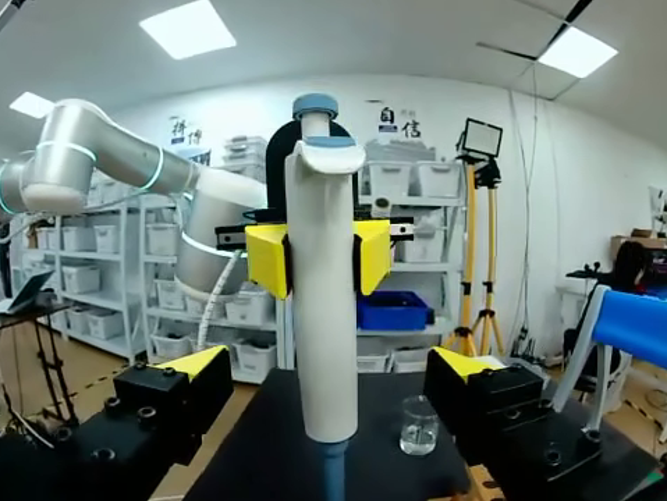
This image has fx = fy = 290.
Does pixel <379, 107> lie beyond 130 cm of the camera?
Yes
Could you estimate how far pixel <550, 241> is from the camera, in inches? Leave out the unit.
87.4
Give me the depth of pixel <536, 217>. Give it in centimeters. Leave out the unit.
223.0
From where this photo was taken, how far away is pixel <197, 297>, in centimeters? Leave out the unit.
34.5
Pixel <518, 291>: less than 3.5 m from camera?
Yes
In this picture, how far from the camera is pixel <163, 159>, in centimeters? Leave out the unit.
51.8
